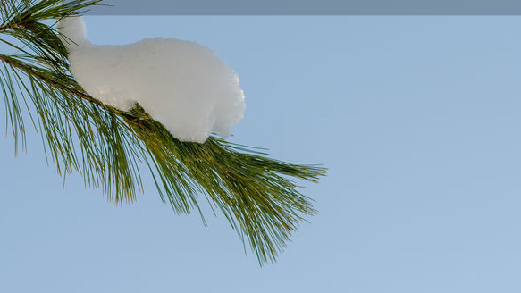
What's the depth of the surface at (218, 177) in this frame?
Approx. 106.4 centimeters

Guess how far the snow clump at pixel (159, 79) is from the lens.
Approx. 102.4 centimeters

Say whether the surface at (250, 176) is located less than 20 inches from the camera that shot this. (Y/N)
N

